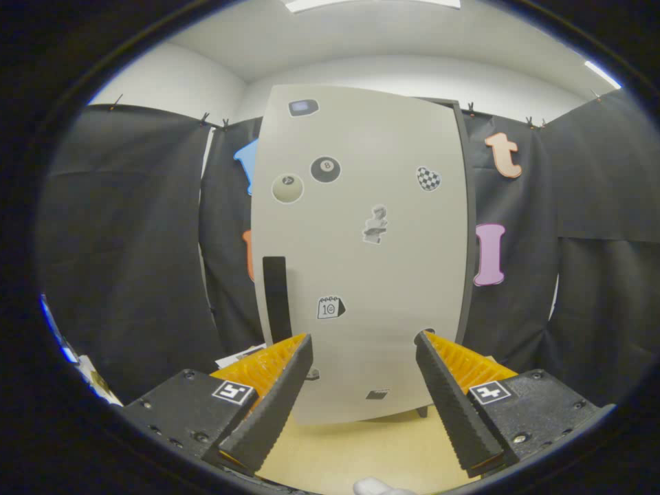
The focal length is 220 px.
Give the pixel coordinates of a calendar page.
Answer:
(329, 306)

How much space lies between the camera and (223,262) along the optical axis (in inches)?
39.84

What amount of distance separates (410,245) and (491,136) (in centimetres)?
100.0

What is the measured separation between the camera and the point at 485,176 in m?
0.753

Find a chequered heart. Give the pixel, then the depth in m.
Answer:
(427, 178), 0.286 m

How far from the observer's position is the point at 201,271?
0.989 meters

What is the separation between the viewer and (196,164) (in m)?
0.963

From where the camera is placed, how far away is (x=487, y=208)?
756mm

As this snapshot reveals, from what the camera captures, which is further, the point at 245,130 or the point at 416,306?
the point at 245,130

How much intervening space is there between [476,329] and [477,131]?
110.0 cm

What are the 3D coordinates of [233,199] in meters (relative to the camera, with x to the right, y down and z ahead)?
(-0.483, -0.267, 0.997)

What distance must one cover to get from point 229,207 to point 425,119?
0.970 metres

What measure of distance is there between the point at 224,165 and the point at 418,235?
1.125 m

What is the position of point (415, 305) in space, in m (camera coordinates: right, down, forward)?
(0.121, 0.097, 0.292)

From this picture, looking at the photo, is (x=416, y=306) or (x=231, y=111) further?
(x=231, y=111)

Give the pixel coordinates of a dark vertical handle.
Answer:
(276, 296)

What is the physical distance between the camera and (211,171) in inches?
41.19

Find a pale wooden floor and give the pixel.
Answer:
[354,451]

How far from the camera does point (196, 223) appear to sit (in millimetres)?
994

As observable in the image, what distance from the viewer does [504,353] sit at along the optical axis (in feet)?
2.413

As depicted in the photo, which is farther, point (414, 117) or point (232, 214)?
point (232, 214)

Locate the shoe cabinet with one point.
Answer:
[361, 254]
